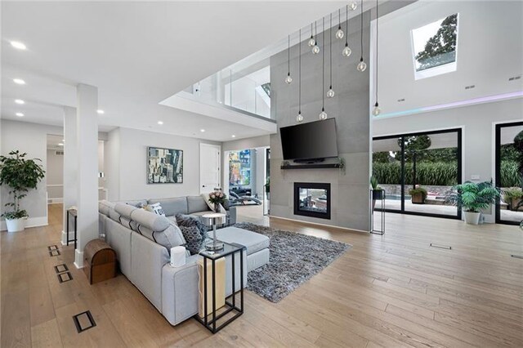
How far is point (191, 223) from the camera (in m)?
2.56
